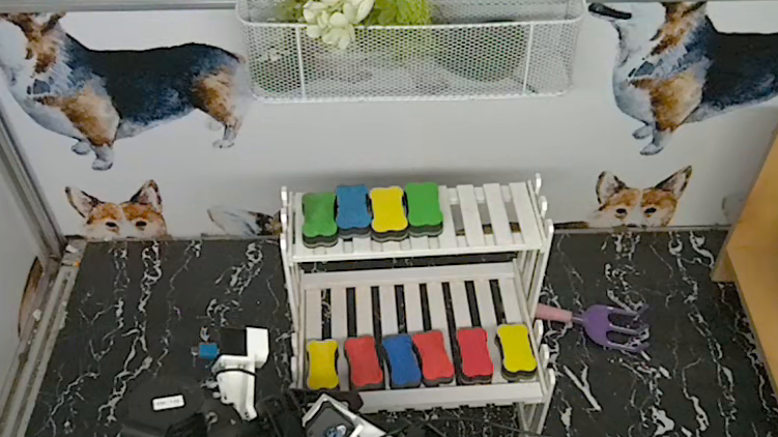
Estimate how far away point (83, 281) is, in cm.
119.7
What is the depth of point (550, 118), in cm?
112.4
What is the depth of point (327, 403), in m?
0.648
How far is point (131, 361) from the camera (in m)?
1.092
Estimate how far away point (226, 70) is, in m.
1.050
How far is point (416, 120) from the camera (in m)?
1.122
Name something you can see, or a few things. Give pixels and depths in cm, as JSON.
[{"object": "white wooden shelf", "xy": [490, 249], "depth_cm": 84.9}, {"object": "purple pink toy rake", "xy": [602, 320], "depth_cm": 113.1}, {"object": "white wire basket", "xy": [484, 18], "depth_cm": 95.5}]
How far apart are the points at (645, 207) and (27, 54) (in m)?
0.940
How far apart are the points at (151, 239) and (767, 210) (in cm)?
93.1
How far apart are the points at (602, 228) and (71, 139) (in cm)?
83.5
